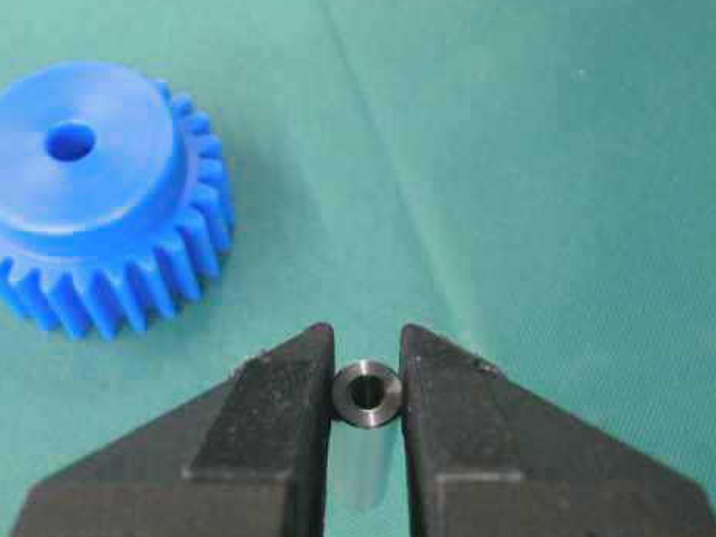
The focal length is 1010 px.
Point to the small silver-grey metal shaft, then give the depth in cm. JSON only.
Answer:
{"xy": [368, 393], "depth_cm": 14.7}

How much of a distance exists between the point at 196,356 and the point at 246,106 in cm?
9.3

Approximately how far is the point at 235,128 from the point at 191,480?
0.253m

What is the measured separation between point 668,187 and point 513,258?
57 millimetres

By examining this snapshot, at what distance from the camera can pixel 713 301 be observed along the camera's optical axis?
0.983 feet

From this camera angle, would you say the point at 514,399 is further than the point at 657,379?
No

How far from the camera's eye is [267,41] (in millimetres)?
356

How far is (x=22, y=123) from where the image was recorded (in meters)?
0.284

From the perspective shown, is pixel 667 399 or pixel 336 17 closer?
pixel 667 399

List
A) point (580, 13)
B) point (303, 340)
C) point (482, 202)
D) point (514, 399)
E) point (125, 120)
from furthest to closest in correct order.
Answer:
point (580, 13) > point (482, 202) > point (125, 120) > point (303, 340) > point (514, 399)

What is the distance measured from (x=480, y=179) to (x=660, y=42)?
0.281 ft

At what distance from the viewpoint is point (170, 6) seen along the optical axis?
366 mm

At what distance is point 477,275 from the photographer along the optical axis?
1.006 ft

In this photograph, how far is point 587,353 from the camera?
0.292 m

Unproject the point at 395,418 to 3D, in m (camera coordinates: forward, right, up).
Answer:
(0.142, 0.005, -0.021)

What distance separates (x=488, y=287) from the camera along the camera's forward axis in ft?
0.998

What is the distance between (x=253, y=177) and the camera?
12.87 inches

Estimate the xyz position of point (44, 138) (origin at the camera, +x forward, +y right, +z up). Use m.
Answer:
(0.281, -0.086, 0.036)
